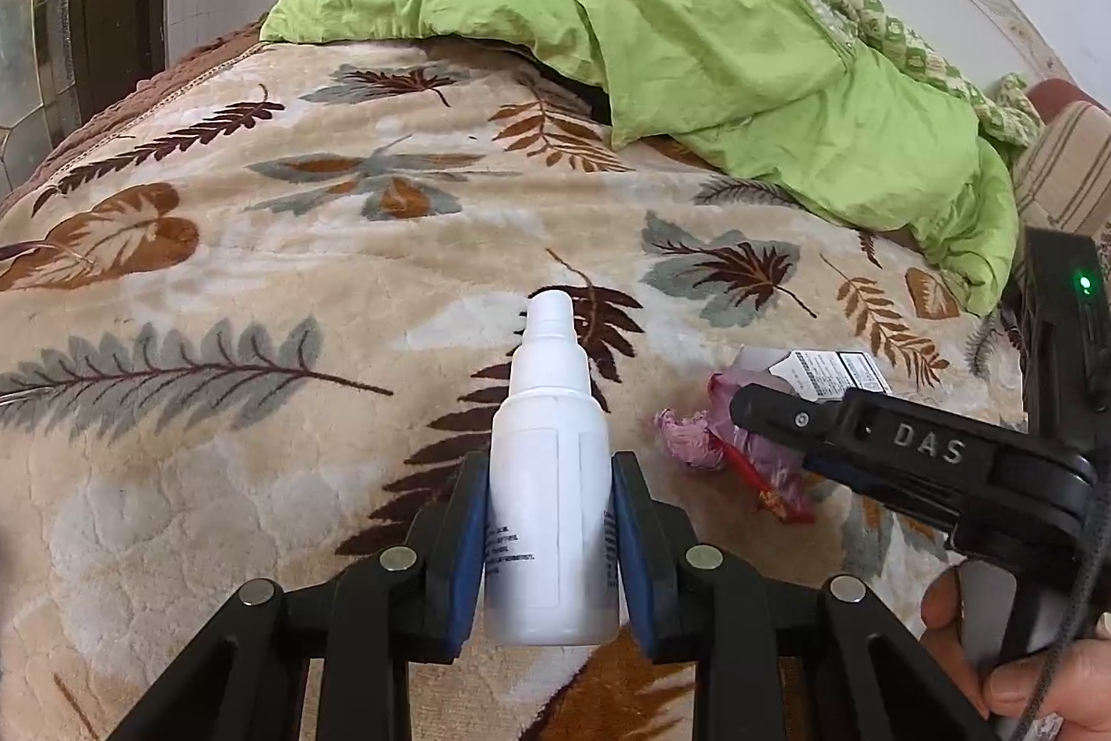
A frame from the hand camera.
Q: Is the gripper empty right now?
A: No, it's holding something.
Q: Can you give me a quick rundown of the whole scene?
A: A black gripper with blue pads is holding a white bottle over a beige blanket printed with brown and grey leaves. Bright green fabric is bunched up at the far side, and some pink crinkled material lies near a small printed box. On the right, a hand holds another black device marked DAS.
Q: Planning a pinch grasp: is the white spray bottle at (x=551, y=486) narrower than the 6.5 cm finger gap? Answer yes or no.
A: Yes
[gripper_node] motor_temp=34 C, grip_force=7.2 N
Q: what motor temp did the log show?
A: 34 C
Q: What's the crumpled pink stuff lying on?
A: It's lying on the leaf-print blanket.
